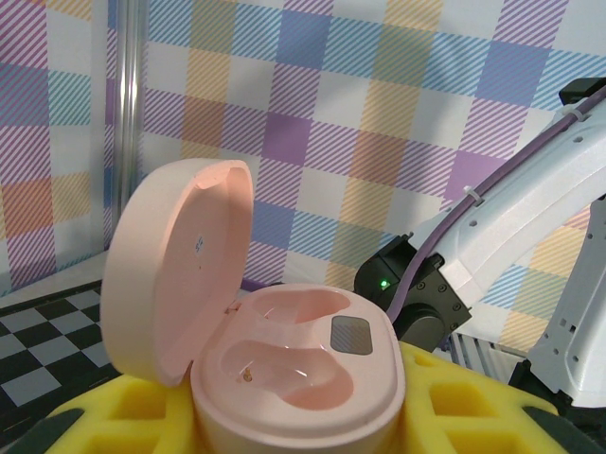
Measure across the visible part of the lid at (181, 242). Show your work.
Real size ≈ 3.8 cm
Edge pixels: (143, 377), (205, 159)
Apparent size = √((205 - 143)² + (377 - 159)²) = 227 px
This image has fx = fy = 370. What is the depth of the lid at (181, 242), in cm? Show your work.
Distance = focal length · real size / apparent size = 370 · 3.8 / 227 = 6.2 cm
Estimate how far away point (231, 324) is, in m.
0.078
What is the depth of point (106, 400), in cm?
6.3
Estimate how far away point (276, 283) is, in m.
0.795
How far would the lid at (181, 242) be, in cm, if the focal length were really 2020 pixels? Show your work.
Distance = focal length · real size / apparent size = 2020 · 3.8 / 227 = 33.8 cm
